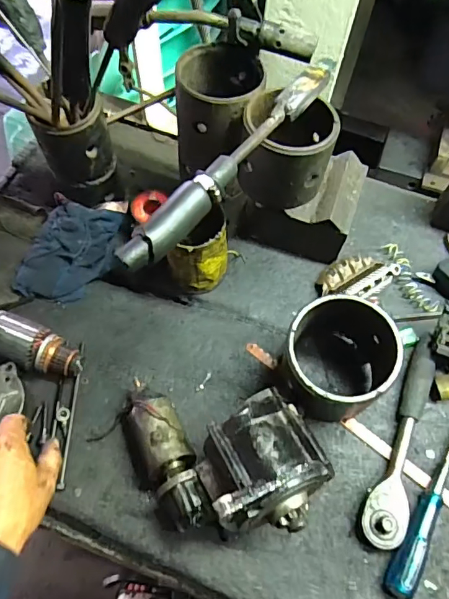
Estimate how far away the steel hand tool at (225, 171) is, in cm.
39.7
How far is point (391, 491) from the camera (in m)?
0.50
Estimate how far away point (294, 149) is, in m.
0.43
